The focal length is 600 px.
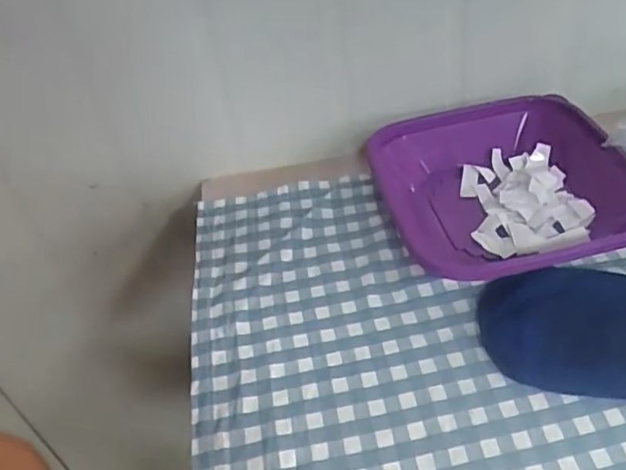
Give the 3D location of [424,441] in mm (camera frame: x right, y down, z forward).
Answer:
(64, 118, 341)

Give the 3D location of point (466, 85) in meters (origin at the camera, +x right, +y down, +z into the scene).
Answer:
(0.138, -0.134, 0.534)

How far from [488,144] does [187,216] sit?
0.276 m

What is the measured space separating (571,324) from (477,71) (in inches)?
9.72

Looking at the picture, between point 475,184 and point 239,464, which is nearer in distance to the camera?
point 239,464

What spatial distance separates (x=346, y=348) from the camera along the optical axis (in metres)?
0.396

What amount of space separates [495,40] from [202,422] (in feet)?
1.181

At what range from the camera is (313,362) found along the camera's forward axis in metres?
0.391

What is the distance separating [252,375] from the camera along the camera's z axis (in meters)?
0.390

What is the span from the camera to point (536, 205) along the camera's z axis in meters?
0.462

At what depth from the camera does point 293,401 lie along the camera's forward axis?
1.226ft

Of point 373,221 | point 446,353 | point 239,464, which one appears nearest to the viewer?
point 239,464

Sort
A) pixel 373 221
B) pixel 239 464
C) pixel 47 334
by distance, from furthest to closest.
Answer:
1. pixel 47 334
2. pixel 373 221
3. pixel 239 464

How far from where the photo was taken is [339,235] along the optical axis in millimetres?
478

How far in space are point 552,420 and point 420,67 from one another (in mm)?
279

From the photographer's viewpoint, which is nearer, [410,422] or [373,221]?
[410,422]

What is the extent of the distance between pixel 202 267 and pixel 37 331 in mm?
305

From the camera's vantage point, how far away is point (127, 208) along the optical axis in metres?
0.561

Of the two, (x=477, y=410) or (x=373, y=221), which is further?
(x=373, y=221)

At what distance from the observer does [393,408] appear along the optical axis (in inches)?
14.17

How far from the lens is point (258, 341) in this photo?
1.341 ft

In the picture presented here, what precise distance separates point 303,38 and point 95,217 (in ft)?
0.918

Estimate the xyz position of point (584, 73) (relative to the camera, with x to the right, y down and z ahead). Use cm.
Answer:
(27.1, -16.1, 58.5)
